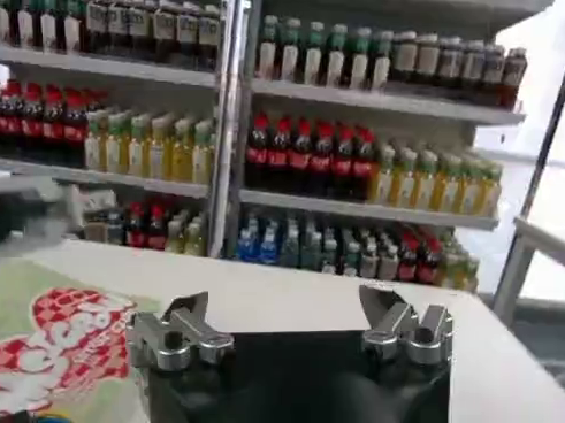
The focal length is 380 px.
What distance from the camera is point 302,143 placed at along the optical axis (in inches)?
50.35

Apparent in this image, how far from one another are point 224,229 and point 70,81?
0.899 m

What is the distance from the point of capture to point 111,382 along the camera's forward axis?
0.326 metres

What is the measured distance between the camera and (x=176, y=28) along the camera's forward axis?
121.6cm

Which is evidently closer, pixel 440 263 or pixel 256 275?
pixel 256 275

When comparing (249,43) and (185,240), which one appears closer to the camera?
(249,43)

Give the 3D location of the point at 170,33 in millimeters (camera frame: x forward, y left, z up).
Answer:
(1220, 357, 568)

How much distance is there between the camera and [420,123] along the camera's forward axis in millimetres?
1572

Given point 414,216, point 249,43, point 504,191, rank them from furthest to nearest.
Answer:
point 504,191, point 414,216, point 249,43

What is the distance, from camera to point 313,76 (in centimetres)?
124.3

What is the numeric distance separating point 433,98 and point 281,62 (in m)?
0.516

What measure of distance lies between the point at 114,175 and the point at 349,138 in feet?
2.615

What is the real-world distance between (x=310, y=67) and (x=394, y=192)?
501 mm

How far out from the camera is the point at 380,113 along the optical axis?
1.548m

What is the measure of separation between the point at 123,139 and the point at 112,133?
43mm

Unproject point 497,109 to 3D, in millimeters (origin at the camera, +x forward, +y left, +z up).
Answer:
(1251, -703, 332)

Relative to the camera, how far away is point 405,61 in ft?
4.036

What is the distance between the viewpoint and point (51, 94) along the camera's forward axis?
4.179ft

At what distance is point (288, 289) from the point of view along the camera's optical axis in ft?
1.763

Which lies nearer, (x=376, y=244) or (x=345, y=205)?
(x=345, y=205)

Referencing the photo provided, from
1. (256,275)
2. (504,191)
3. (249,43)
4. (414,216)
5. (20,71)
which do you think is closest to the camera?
(256,275)

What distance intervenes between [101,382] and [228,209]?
95.2 centimetres

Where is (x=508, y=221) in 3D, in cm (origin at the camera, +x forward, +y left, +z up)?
(184.0, -108.8, -4.8)
